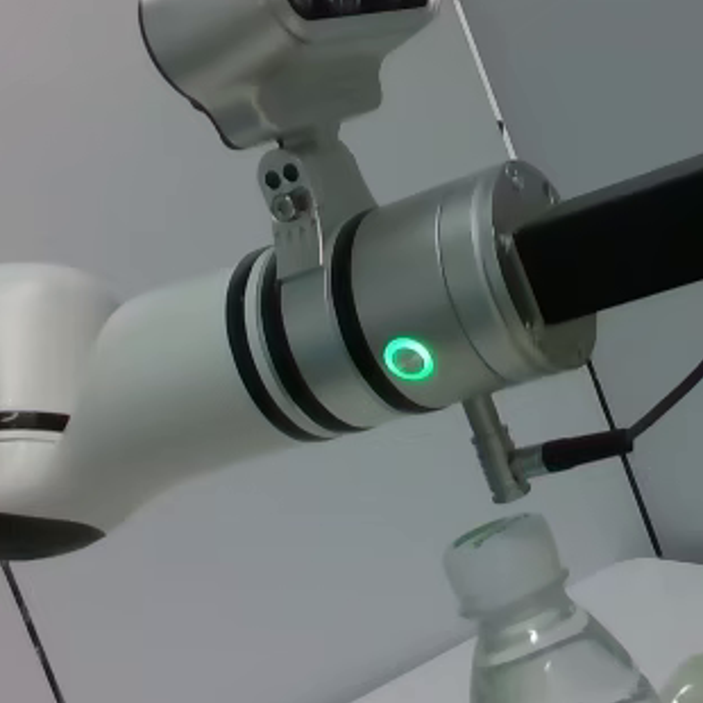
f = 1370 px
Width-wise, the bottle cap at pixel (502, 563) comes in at 1.2 inches.
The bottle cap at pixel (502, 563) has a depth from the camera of 15.1 inches.
